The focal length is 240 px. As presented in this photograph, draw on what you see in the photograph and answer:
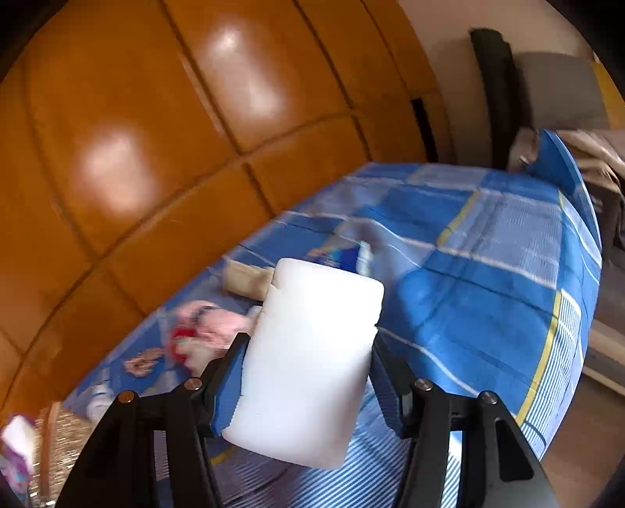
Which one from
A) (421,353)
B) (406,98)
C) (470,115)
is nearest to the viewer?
(421,353)

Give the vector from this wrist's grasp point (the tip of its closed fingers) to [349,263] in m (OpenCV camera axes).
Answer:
(0.044, -0.047, 0.129)

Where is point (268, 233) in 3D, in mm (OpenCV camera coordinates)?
(-78, -79, 478)

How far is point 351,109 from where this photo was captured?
0.590 meters

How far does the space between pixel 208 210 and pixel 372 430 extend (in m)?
0.485

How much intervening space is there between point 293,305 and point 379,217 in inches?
10.94

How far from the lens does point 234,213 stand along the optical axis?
1.656 ft

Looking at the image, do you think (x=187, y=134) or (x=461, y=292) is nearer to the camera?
(x=461, y=292)

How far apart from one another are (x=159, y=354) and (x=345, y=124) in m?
0.710

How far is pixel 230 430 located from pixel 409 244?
0.271 metres

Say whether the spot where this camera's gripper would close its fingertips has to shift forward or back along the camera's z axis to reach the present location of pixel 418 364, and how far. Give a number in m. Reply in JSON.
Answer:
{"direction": "forward", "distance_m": 0.026}

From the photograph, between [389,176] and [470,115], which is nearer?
[389,176]

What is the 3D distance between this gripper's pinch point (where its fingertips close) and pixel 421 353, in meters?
0.094

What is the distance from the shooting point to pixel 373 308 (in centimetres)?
11.0

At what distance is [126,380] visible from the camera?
0.908ft

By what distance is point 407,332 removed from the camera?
0.596 ft

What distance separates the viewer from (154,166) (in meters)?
0.374

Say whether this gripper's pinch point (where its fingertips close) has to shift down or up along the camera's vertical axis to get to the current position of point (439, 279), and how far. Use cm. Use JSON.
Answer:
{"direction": "up", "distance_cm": 3.0}

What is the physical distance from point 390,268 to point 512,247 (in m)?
0.151

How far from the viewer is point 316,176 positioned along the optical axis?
595mm

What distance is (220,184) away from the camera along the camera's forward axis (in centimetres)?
46.7

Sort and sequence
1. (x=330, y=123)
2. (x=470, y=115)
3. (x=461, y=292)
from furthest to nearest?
(x=470, y=115), (x=330, y=123), (x=461, y=292)

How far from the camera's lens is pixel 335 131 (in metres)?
0.586

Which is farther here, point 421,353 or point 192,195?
point 192,195

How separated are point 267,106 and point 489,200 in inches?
19.70

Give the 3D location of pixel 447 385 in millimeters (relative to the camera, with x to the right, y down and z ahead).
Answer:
(97, 78, 132)

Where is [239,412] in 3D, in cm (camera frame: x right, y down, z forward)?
(-3.0, 6.1, 8.9)
